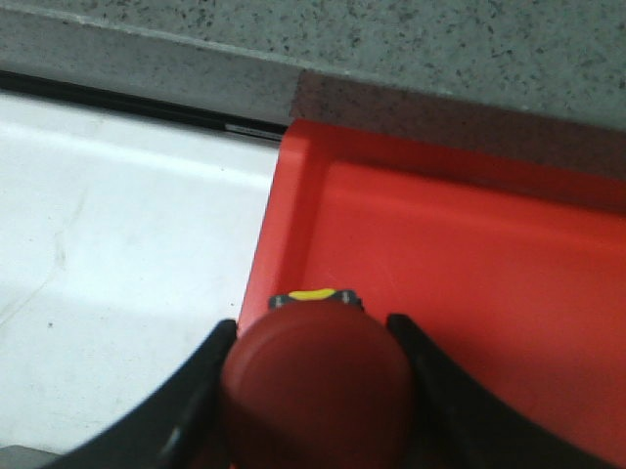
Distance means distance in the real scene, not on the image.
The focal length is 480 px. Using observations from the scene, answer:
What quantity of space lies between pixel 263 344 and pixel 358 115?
133 millimetres

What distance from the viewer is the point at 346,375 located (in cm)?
8.7

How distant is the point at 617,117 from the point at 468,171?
0.08 metres

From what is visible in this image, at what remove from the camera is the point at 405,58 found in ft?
0.59

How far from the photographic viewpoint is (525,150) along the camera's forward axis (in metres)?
0.20

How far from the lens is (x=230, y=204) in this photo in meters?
0.26

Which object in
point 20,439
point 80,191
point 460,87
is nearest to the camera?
point 460,87

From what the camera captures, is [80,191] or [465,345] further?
[80,191]

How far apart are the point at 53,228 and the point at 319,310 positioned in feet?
0.69

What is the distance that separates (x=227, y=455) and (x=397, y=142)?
0.563ft

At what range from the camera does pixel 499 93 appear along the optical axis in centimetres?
17.6

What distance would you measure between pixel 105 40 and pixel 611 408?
10.98 inches

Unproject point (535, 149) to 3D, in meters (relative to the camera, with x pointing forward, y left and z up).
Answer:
(0.198, -0.092, 0.030)

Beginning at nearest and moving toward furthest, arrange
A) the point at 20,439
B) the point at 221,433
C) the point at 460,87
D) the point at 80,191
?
the point at 221,433 < the point at 460,87 < the point at 20,439 < the point at 80,191

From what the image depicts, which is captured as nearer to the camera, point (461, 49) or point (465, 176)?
point (461, 49)

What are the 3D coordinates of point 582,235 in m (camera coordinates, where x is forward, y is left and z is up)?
(0.258, -0.145, -0.007)

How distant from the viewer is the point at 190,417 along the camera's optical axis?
0.247 feet

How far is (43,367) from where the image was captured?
23.4cm

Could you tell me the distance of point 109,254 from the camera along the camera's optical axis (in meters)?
0.25

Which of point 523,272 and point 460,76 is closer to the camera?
point 460,76

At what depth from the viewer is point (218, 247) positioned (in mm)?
255

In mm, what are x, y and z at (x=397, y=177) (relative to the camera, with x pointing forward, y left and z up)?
(265, -48, 25)
